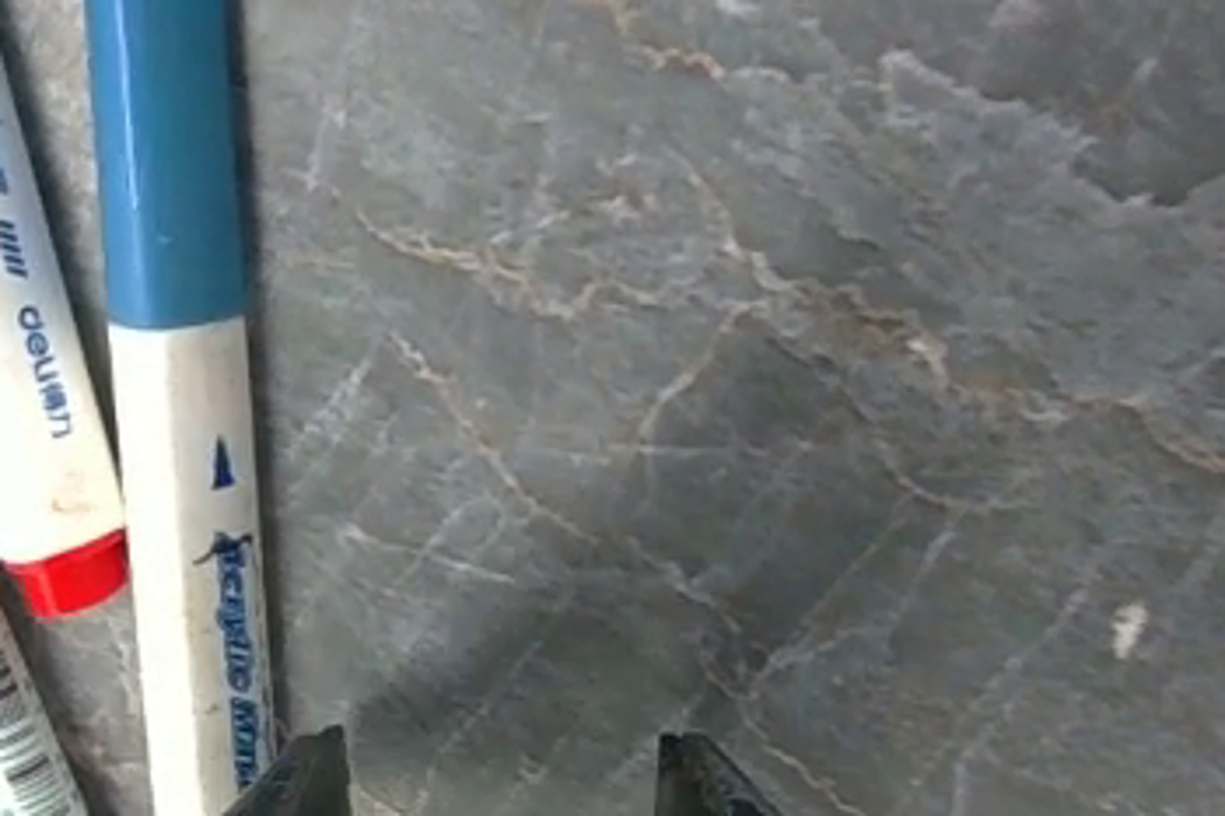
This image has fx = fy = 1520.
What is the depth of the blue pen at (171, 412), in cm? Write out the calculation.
Physical size ≈ 1.2 cm
Opposite edges: (117, 416), (250, 407)
Size in the image = √((250 - 117)² + (416 - 407)²) = 133 px
Depth = focal length · physical size / size in the image = 1520 · 1.2 / 133 = 13.7 cm
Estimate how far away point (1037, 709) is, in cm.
15.4
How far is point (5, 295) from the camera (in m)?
0.138
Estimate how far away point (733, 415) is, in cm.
14.5
